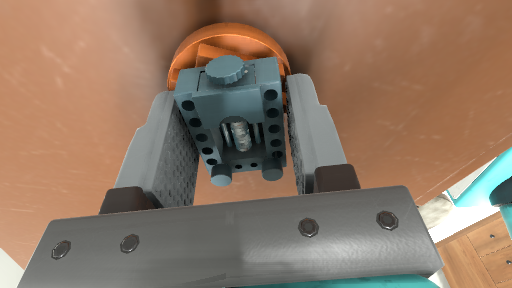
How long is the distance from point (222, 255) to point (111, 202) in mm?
42

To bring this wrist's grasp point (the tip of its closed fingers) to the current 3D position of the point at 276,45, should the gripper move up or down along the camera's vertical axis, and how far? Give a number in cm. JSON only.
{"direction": "up", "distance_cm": 3.2}

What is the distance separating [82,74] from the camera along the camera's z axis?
139mm

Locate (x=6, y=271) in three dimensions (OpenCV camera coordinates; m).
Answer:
(-0.544, 0.278, 0.582)

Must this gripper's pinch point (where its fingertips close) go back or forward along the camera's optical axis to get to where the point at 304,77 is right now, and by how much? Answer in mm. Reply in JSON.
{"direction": "back", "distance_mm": 20}

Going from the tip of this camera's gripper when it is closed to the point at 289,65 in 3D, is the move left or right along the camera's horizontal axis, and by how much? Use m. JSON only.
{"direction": "right", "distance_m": 0.026}

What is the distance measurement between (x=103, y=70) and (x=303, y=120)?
109 mm

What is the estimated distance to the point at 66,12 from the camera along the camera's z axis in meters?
0.116

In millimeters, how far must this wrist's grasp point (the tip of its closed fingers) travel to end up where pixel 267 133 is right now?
20

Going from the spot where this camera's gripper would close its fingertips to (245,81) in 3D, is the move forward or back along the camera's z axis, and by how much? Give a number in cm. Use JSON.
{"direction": "back", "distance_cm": 2.7}

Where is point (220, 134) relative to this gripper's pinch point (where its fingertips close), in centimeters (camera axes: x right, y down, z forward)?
(-1.0, 1.0, 0.8)

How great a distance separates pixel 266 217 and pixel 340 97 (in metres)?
0.114

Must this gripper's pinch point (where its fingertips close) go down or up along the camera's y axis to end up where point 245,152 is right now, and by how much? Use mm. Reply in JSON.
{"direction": "down", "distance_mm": 19}

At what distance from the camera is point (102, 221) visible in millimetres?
70

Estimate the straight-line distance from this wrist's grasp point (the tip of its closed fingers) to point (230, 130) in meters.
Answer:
0.012

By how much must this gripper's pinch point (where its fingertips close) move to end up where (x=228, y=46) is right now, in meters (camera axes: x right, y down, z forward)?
(-0.004, -0.029, -0.012)

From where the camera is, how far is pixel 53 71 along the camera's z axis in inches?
5.41

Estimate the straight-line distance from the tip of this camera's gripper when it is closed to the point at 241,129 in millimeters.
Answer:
10

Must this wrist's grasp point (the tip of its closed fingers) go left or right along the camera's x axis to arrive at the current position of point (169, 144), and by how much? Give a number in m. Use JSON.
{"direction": "left", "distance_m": 0.024}

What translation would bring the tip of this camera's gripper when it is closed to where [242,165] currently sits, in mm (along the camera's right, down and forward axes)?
(2, 26, 7)
